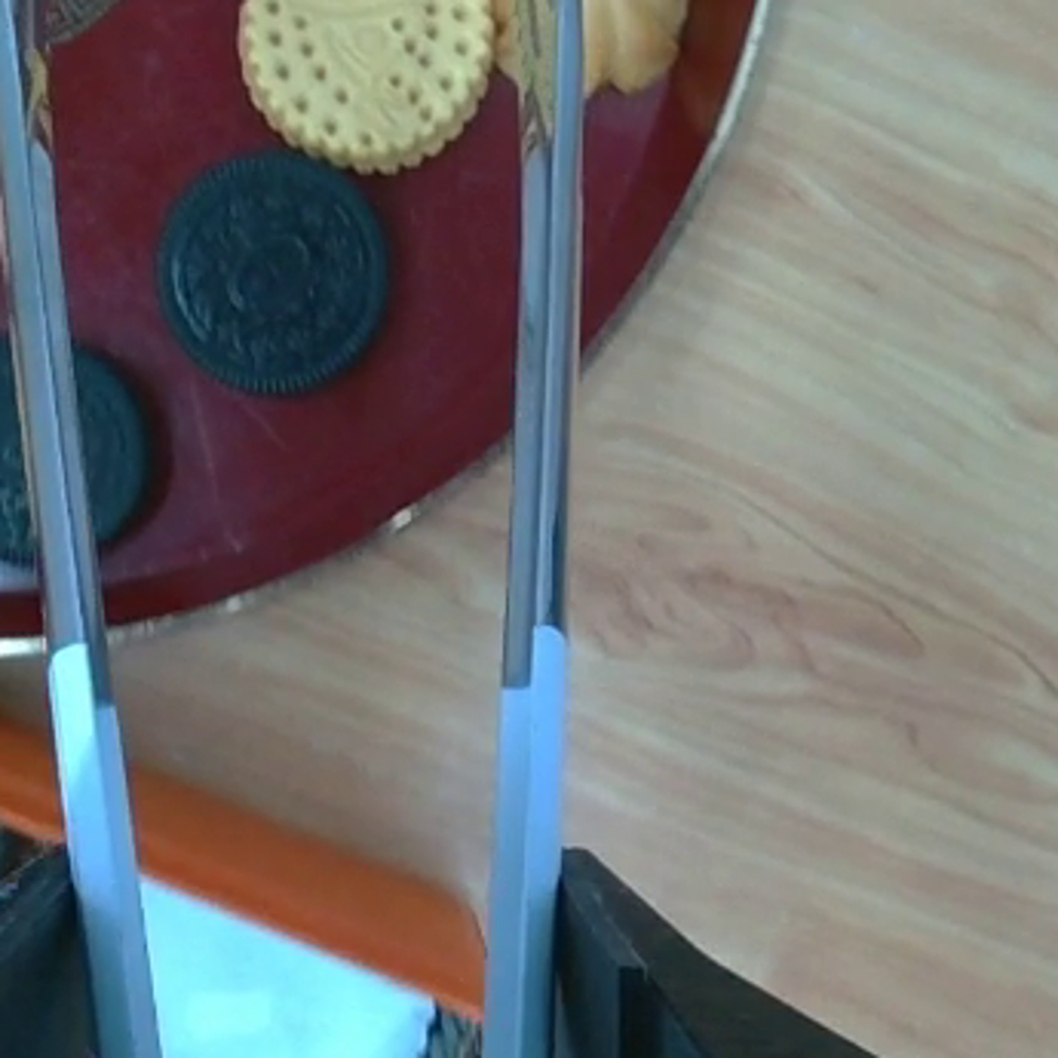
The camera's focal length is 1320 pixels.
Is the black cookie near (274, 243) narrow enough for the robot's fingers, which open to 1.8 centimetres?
No
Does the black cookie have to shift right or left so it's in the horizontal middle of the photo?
Right
